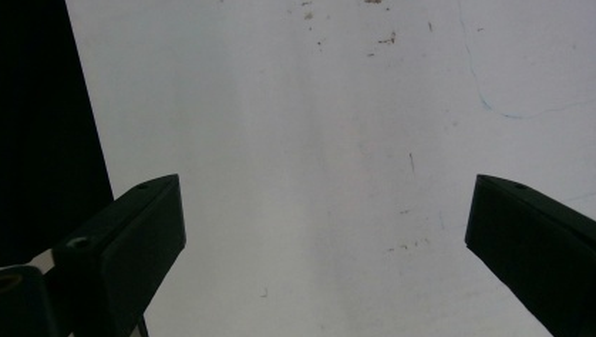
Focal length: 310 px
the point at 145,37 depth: 10 in
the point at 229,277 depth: 10 in
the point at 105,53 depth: 10 in
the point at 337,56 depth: 9 in
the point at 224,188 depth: 10 in
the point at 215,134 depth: 10 in
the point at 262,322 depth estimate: 10 in
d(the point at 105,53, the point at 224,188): 6 in
